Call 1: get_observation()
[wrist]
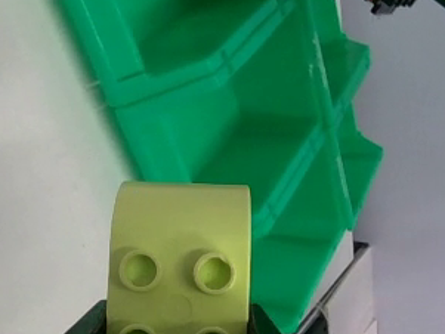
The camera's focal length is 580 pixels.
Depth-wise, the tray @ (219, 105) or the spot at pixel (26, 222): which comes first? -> The spot at pixel (26, 222)
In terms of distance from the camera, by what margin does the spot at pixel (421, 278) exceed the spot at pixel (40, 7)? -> Approximately 50.5 centimetres
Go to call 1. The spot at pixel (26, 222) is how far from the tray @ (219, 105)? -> Approximately 22.7 centimetres
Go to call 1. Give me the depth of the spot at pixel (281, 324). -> Approximately 48.6 centimetres
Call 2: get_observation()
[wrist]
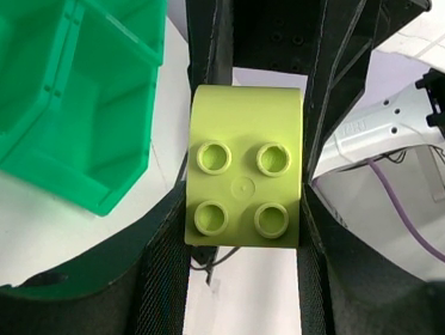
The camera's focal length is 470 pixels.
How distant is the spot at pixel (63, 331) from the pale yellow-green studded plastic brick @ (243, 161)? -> Approximately 7.8 centimetres
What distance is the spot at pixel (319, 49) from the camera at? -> Approximately 15.9 centimetres
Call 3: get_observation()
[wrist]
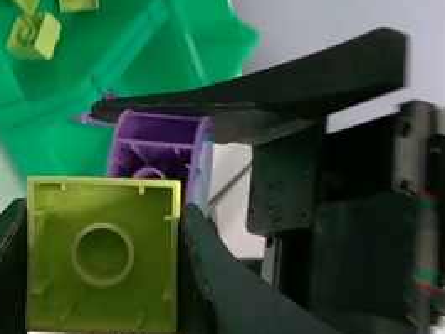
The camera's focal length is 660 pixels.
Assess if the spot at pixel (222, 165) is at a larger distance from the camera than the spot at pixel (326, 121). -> Yes
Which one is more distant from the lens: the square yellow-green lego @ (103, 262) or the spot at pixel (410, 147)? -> The spot at pixel (410, 147)
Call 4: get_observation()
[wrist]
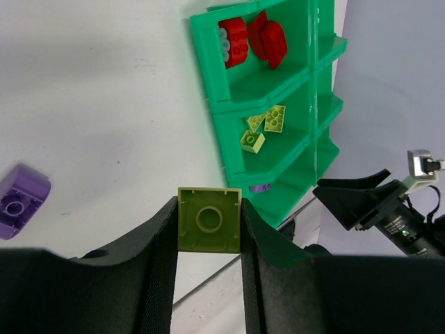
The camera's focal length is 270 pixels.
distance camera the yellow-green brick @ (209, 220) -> Approximately 13.5 centimetres
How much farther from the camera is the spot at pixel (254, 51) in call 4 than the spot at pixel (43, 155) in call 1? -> 7.3 centimetres
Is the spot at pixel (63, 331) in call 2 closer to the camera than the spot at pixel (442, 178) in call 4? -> Yes
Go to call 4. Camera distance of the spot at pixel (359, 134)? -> Approximately 72.9 centimetres
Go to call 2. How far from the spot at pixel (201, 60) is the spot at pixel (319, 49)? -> Approximately 4.2 centimetres
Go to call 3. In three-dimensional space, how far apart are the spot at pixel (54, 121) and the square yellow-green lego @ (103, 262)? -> Approximately 34.2 centimetres
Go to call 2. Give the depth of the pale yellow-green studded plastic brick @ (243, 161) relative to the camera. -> Approximately 12.6 centimetres
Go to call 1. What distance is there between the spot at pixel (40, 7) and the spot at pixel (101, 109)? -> Approximately 7.6 centimetres
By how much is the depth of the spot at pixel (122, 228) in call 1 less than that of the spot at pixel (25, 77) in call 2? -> 29.5 centimetres
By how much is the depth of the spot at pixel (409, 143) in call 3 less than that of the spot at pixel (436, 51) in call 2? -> 14.8 centimetres
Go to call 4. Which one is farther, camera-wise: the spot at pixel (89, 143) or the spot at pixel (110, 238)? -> The spot at pixel (110, 238)
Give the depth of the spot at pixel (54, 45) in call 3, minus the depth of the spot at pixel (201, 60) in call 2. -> 34.1 centimetres
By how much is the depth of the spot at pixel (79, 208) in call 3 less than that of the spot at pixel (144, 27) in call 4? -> 15.9 centimetres
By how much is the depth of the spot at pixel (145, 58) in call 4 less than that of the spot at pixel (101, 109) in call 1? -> 9.2 centimetres
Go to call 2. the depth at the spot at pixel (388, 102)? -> Approximately 51.6 centimetres
